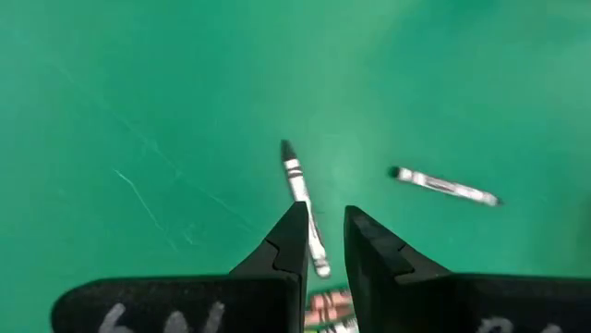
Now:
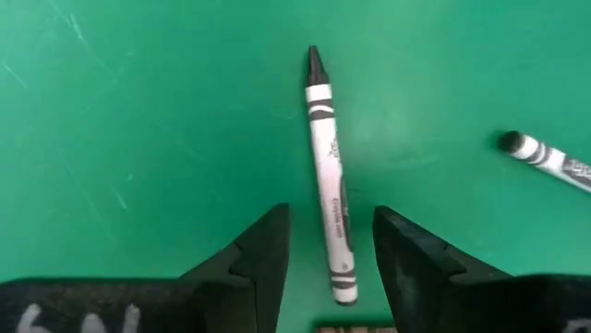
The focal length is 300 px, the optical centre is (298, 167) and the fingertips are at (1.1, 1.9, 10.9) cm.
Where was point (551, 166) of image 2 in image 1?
[420, 181]
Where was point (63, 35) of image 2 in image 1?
[149, 153]
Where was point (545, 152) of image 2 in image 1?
[414, 175]
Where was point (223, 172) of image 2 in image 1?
[244, 213]
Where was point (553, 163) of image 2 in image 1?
[420, 180]
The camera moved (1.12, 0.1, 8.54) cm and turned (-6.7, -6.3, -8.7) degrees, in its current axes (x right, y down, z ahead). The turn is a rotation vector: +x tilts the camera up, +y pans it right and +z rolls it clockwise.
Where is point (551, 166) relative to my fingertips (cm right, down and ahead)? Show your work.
In image 1: (420, 181)
Lens distortion: small
Corrected for the turn = (420, 181) rotated by (6.7, 6.3, 8.7) degrees = (459, 168)
Shift in x = 459 − 551 = -92 px
Pixels from centre = 459 − 298 = 161 px
Depth = (focal length × move right − pixels from centre × move ahead) ÷ shift = (300 × 1.12 − 161 × 8.54) ÷ (-92) = (336 − 1374.94) ÷ (-92) = -1038.94 ÷ (-92) = 11.3 cm
Right of the camera ≈ 9.7 cm
Down from the camera ≈ -0.1 cm
From the fingertips = (right, down, depth) − fingertips = (9.7, -0.1, 11.3) − (1.1, 1.9, 10.9) = (8.6, -2.0, 0.4) cm
Between the fingers? no
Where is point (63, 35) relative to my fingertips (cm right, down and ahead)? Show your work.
In image 1: (149, 153)
Lens distortion: small
Corrected for the turn = (149, 153) rotated by (6.7, 6.3, 8.7) degrees = (192, 100)
Shift in x = 192 − 63 = 129 px
Pixels from centre = 192 − 298 = -106 px
Depth = (focal length × move right − pixels from centre × move ahead) ÷ shift = (300 × 1.12 − (-106) × 8.54) ÷ 129 = (336 − (-905.24)) ÷ 129 = 1241.24 ÷ 129 = 9.6 cm
Right of the camera = (x − centre x) × depth ÷ focal length = (63 − 298) × 9.6 ÷ 300 = -7.5 cm
Down from the camera = (y − centre y) × depth ÷ focal length = (35 − 167) × 9.6 ÷ 300 = -4.2 cm
From the fingertips = (right, down, depth) − fingertips = (-7.5, -4.2, 9.6) − (1.1, 1.9, 10.9) = (-8.6, -6.1, -1.3) cm
Between the fingers? no
